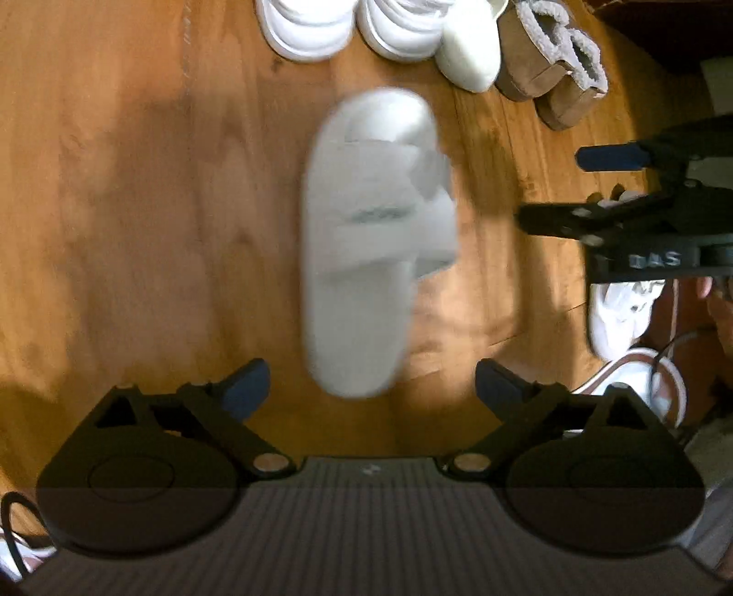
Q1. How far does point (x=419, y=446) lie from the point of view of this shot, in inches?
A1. Depth: 14.1 in.

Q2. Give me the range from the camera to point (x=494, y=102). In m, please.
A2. It's roughly 0.346 m from the lens.

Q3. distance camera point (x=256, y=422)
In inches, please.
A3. 11.4 in from the camera.

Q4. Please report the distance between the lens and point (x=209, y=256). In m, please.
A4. 0.263 m from the camera.

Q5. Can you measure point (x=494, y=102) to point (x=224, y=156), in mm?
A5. Around 307 mm.

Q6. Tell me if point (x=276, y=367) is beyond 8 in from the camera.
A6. yes

